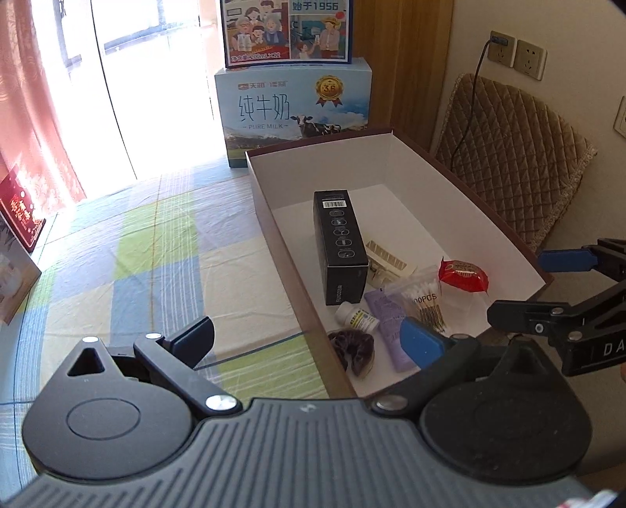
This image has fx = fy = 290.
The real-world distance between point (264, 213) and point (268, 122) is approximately 244 millimeters.
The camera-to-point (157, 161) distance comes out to 1501 millimeters.
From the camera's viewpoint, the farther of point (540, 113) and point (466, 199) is point (540, 113).
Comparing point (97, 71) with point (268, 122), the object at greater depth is point (97, 71).
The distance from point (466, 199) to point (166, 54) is 1544 millimeters.
